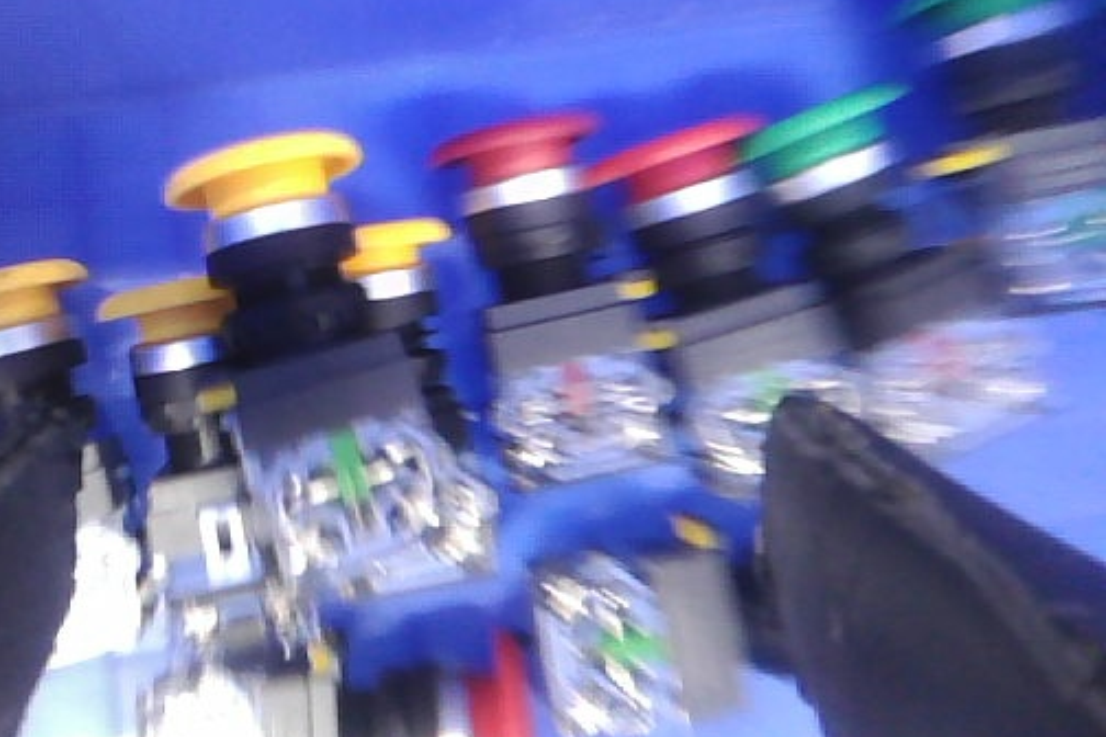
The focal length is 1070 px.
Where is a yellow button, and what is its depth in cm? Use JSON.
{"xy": [1, 297], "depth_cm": 21.7}
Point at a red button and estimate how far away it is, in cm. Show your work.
Pixel: (532, 143)
Edges: (459, 164), (595, 128)
Size in pixels = √((595 - 459)² + (164 - 128)²) = 141 px
Real size ≈ 3.0 cm
Distance = focal length × real size / size in pixels = 1070 × 3.0 / 141 = 22.8 cm
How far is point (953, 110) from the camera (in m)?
0.245
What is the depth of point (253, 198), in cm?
19.2
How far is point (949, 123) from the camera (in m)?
0.248
